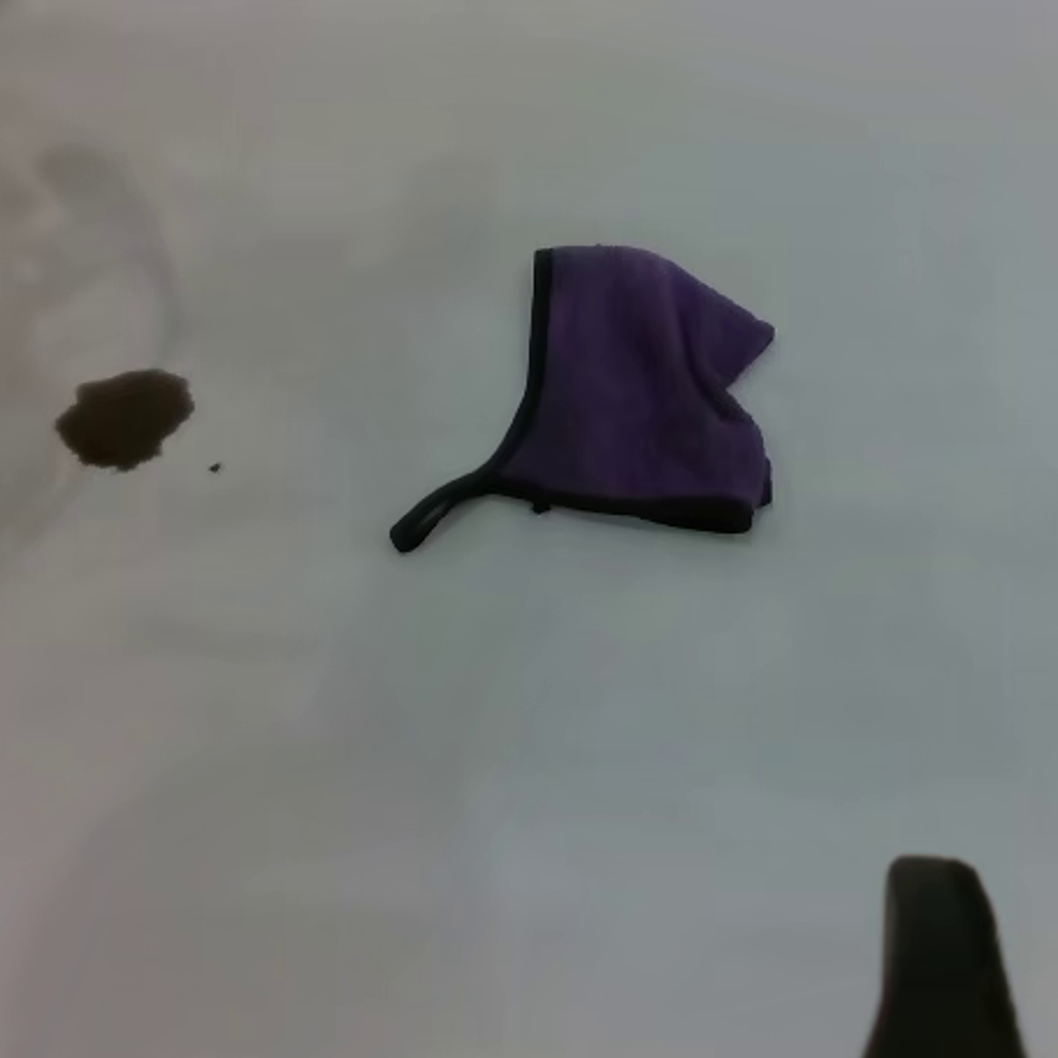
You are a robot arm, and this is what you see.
1. Counting the stain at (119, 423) and the purple rag, how many lie further right in the image than the purple rag: one or none?
None.
2. Working left-to-right across the frame, which of the stain and the purple rag gets handled last, the stain or the purple rag?
The purple rag.
